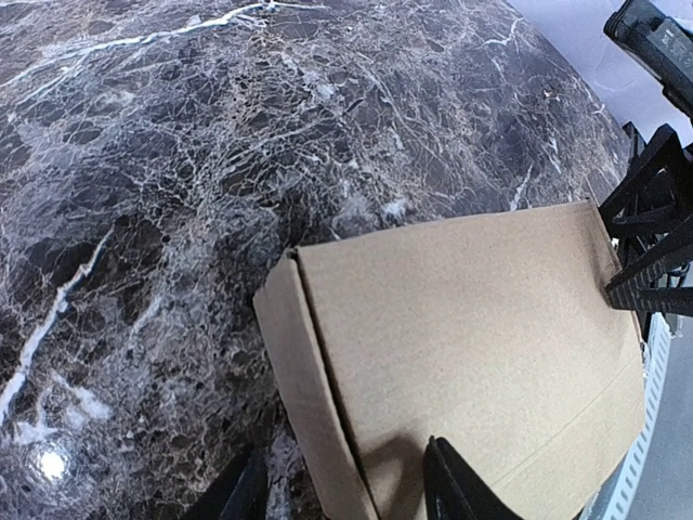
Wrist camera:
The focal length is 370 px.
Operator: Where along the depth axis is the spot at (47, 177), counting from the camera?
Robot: About 12.6 cm.
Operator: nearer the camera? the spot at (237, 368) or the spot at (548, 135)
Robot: The spot at (237, 368) is in front.
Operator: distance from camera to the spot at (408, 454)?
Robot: Its depth is about 9.3 cm.
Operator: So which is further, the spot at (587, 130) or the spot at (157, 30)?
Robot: The spot at (587, 130), it's more distant.
